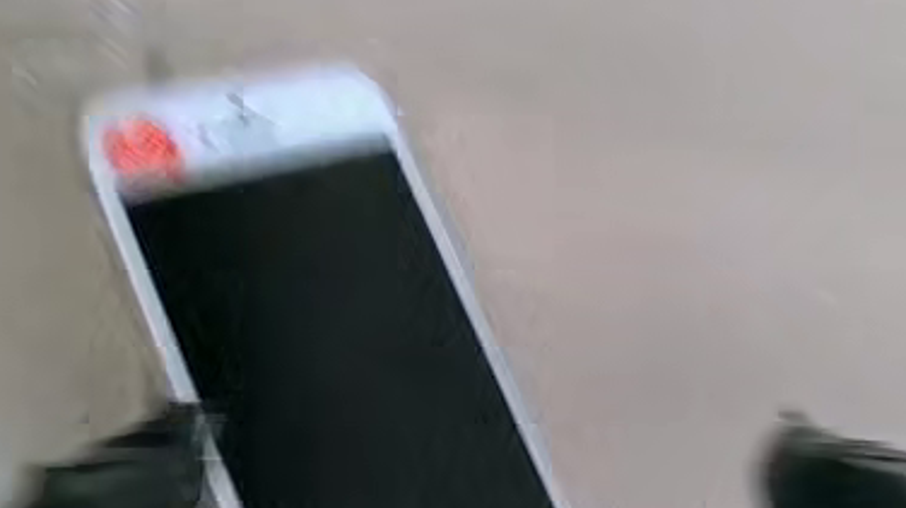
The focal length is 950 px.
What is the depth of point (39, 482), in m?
0.079
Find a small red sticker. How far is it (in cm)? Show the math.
Position in the image: (138, 145)
Opposite edges: (104, 145), (178, 149)
Size in the image = sqrt((178 - 104)^2 + (149 - 145)^2) = 74 px
Physical size ≈ 1.2 cm
Depth = focal length * physical size / size in the image = 950 * 1.2 / 74 = 15.4 cm
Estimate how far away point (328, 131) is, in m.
0.163
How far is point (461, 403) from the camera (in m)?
0.154
